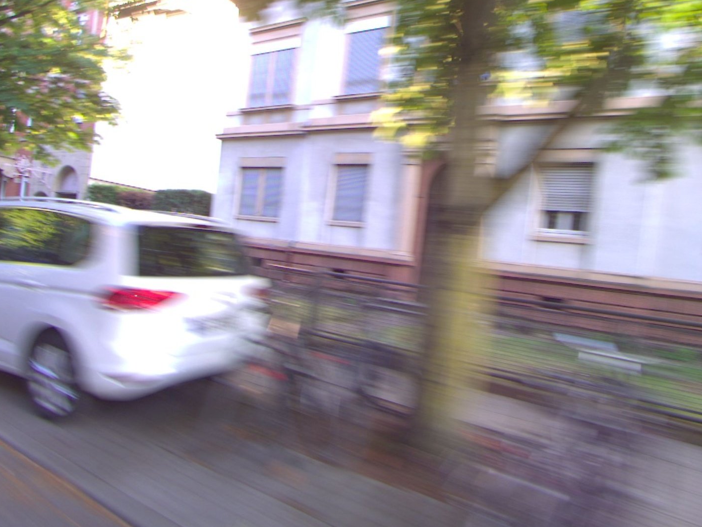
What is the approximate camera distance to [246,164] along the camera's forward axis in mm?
16796

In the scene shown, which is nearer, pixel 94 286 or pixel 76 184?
pixel 94 286

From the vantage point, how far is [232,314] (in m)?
4.39

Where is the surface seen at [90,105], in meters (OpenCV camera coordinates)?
(-5.74, -3.35, 11.43)

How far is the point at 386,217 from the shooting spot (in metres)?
13.1

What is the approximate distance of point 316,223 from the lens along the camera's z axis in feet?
47.7

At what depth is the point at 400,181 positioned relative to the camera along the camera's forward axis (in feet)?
42.4

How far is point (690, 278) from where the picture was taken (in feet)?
30.2

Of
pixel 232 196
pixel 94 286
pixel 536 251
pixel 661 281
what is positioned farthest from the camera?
pixel 232 196

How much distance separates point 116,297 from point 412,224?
31.9ft

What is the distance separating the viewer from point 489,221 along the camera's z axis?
3.54m

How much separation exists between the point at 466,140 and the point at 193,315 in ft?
8.10

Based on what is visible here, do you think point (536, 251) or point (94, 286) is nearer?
point (94, 286)

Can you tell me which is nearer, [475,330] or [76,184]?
[475,330]

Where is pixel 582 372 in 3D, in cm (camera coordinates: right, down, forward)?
(316, 144, 643)

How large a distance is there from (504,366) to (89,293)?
4.83 meters

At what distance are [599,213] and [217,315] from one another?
871 centimetres

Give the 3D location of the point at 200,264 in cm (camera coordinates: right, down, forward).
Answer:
(-155, 1, 526)

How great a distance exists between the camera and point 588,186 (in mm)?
10338

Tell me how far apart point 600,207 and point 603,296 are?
182 centimetres

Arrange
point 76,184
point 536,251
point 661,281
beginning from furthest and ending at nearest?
point 76,184, point 536,251, point 661,281

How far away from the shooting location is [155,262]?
14.9 feet

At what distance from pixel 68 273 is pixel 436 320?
2.82 m
